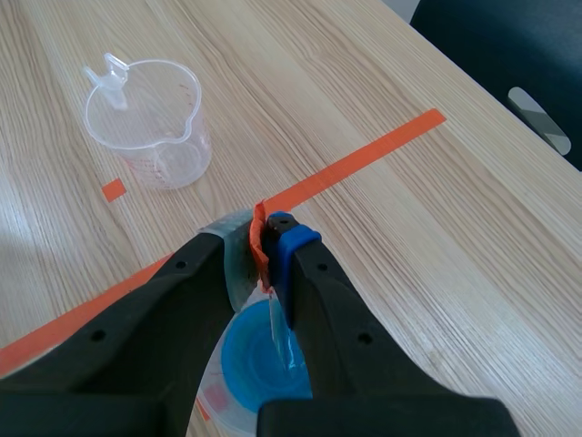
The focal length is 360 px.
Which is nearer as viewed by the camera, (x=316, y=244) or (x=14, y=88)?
(x=316, y=244)

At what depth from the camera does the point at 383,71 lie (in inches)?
15.73

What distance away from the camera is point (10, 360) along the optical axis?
0.285m

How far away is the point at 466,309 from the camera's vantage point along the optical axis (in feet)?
0.960

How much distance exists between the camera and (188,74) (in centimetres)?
29.0

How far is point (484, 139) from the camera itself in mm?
359

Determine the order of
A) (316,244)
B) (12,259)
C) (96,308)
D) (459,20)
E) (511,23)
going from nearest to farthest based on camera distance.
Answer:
(316,244), (96,308), (12,259), (511,23), (459,20)

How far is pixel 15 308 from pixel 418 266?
350 millimetres

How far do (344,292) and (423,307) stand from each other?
0.242m

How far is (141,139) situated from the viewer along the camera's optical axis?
1.158 ft

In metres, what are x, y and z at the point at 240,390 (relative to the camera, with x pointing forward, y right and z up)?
(0.259, -0.041, -0.127)

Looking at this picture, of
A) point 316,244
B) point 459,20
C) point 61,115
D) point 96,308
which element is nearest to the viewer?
point 316,244

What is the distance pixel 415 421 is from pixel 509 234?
12.79 inches

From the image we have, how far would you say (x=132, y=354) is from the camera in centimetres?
6.7

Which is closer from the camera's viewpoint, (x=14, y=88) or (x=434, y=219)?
(x=434, y=219)

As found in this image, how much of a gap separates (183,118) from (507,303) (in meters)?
0.346

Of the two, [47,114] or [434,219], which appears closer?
[434,219]

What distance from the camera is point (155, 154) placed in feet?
0.898

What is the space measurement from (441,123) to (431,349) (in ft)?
0.738

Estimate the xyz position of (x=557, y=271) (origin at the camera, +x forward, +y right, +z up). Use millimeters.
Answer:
(303, 225, -48)

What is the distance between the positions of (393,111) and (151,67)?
239mm

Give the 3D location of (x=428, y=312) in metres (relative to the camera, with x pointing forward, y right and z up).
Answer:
(0.293, 0.109, -0.079)

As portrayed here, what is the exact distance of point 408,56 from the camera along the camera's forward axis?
407 millimetres
